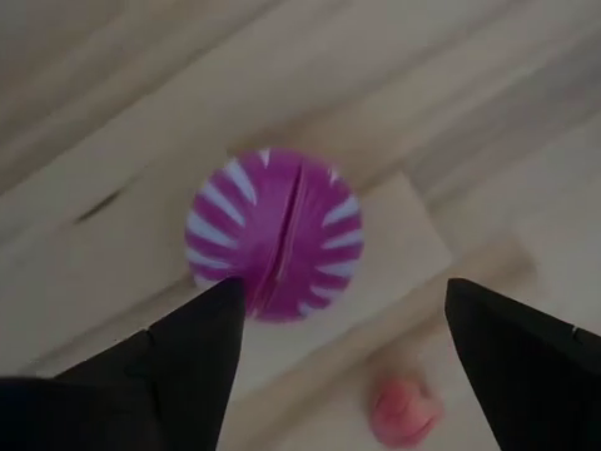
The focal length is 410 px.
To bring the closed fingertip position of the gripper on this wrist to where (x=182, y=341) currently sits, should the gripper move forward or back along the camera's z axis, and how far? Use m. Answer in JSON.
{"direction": "back", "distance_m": 0.039}

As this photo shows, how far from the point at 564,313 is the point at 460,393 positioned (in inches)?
2.13

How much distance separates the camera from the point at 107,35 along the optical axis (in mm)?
138

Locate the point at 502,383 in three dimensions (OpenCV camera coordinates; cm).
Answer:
(4.1, 3.2, 8.1)

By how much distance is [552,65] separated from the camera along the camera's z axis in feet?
0.478

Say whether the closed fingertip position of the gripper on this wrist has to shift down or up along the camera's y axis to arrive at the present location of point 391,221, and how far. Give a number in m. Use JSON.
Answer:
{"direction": "up", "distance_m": 0.022}

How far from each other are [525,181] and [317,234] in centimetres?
9.3

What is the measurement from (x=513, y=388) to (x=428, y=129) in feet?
0.320

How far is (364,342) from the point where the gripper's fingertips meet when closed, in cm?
6.0

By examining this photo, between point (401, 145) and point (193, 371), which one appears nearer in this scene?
point (193, 371)

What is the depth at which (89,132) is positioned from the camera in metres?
0.143

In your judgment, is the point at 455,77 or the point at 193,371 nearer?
the point at 193,371

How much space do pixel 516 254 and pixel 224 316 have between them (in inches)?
4.87

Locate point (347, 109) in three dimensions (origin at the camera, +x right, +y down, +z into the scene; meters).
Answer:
(0.017, -0.042, 0.146)

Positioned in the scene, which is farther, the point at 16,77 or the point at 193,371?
the point at 16,77

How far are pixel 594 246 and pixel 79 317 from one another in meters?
0.203

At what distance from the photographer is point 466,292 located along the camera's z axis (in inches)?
3.76

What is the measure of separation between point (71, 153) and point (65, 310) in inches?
2.31

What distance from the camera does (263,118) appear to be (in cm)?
14.5

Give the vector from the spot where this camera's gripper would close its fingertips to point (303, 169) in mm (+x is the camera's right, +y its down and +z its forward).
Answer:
(-12, -35, 4)

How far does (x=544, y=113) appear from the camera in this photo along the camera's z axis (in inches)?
5.85

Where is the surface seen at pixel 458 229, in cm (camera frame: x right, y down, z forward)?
(6.1, 0.2, 15.5)

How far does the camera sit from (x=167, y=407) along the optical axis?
6.3 cm

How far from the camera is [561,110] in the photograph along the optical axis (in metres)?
0.149

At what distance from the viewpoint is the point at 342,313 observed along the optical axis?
0.159 metres
